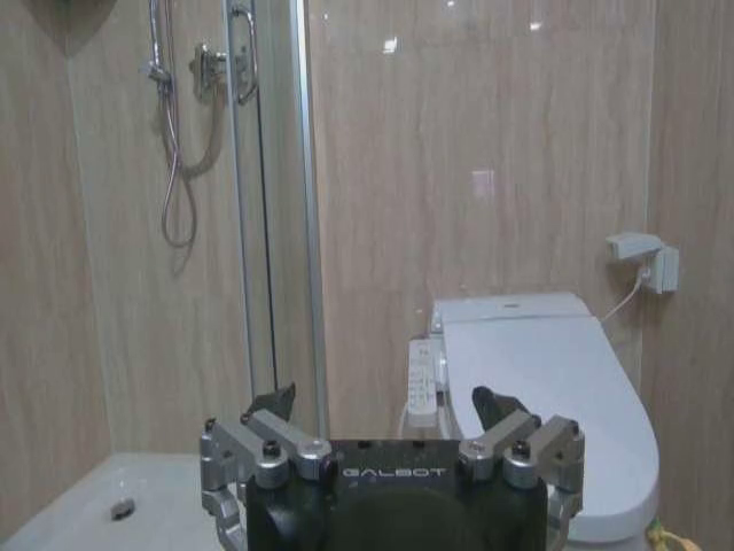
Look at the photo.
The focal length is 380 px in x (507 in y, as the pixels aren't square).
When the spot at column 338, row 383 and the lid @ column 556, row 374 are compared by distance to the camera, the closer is the lid @ column 556, row 374.
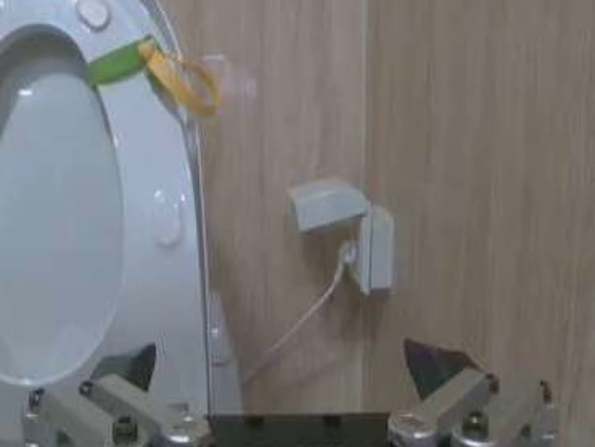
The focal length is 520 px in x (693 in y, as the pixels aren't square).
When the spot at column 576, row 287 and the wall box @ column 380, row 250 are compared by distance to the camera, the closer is the spot at column 576, row 287.
